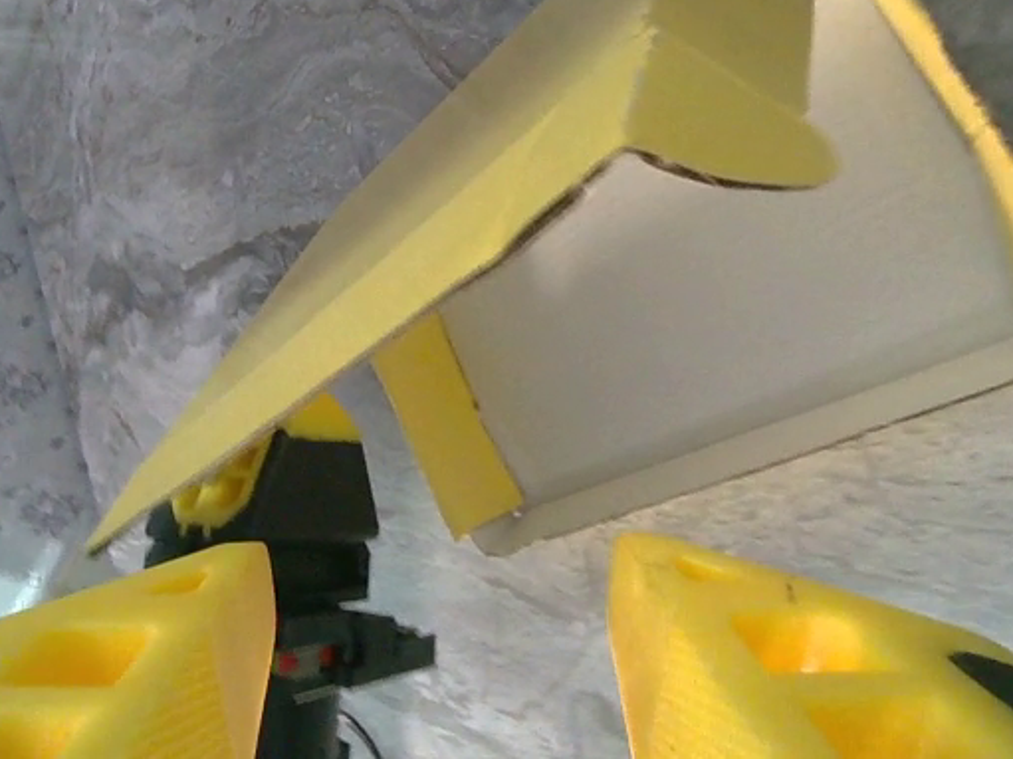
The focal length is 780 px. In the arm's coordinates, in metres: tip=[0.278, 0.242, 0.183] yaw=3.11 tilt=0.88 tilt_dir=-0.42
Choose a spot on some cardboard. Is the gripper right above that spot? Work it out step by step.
Cardboard: at (718, 228)
Going straight down, the gripper lands at: (909, 349)
Gap right in the image: about -0.052 m
Gap up in the image: about 0.029 m
Image right, in the arm's axes = (cos(yaw), sin(yaw)) = (cos(3.11), sin(3.11)) = (-1.000, 0.032)
Image up, in the arm's axes = (-sin(yaw), cos(yaw)) = (-0.032, -1.000)
Move = gap right * image right + gap up * image up = -0.052 * (-1.000, 0.032) + 0.029 * (-0.032, -1.000) = (0.051, -0.031) m
Target = tip + move = (0.278, 0.242) + (0.051, -0.031) = (0.329, 0.211) m
Length of the move = sqrt(0.051^2 + (-0.031)^2) = 0.060 m
Lined up (within 0.02 m)? 0.060 >= 0.02, so no
